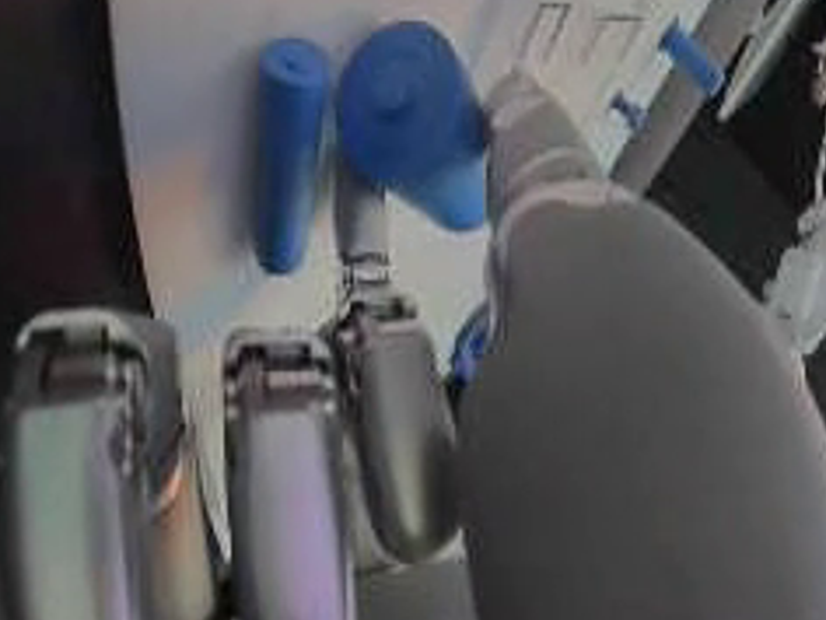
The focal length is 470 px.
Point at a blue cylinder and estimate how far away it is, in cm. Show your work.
Position in the image: (288, 145)
Opposite edges: (290, 40), (290, 271)
Size in the image = 271 − 40 = 231 px
True size ≈ 4.7 cm
Depth = focal length × true size ÷ size in the image = 470 × 4.7 ÷ 231 = 9.6 cm
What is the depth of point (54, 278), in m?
0.081
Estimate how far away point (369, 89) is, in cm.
10.8
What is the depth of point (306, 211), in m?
0.106
